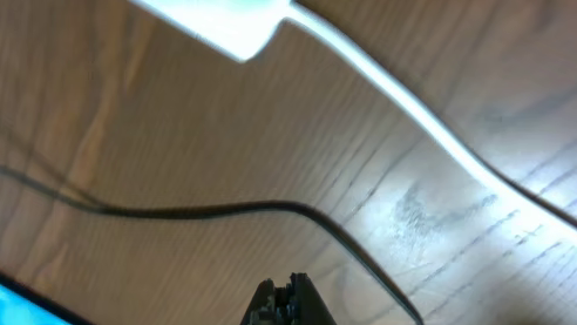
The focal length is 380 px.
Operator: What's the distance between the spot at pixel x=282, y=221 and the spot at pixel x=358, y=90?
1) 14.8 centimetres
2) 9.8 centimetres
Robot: 2) 9.8 centimetres
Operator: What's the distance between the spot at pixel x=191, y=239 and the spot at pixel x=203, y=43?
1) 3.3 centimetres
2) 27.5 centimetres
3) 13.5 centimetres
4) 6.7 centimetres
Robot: 3) 13.5 centimetres
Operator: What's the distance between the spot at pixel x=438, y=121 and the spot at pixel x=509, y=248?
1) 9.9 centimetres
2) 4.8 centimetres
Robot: 1) 9.9 centimetres
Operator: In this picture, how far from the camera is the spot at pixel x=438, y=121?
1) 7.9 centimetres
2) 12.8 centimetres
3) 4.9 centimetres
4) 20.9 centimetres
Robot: 4) 20.9 centimetres
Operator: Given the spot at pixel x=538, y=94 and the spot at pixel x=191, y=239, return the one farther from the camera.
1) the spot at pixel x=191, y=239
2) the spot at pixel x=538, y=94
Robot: 1) the spot at pixel x=191, y=239
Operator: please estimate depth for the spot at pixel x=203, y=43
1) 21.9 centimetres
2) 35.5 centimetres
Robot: 1) 21.9 centimetres
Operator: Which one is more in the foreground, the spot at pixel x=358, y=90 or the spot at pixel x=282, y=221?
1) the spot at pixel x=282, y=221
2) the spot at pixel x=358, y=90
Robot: 2) the spot at pixel x=358, y=90
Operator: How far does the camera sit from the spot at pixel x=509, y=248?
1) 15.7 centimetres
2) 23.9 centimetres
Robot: 2) 23.9 centimetres
